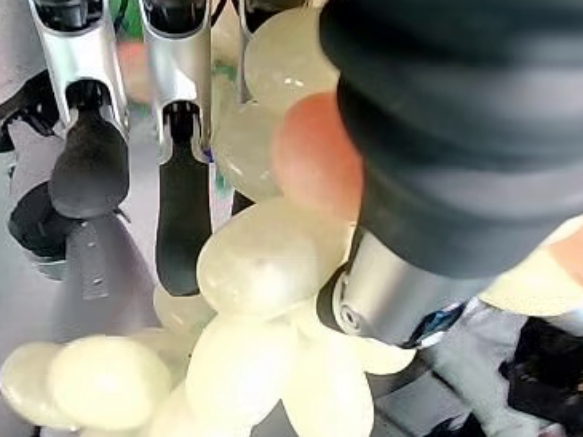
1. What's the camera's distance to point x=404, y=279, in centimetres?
The depth is 8 cm.
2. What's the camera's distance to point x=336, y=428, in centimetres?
The depth is 13 cm.
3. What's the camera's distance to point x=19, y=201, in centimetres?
The depth is 49 cm.
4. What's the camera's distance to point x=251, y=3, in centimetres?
The depth is 12 cm.
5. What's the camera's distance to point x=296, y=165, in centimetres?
The depth is 9 cm.
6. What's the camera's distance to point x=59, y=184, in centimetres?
The depth is 13 cm.
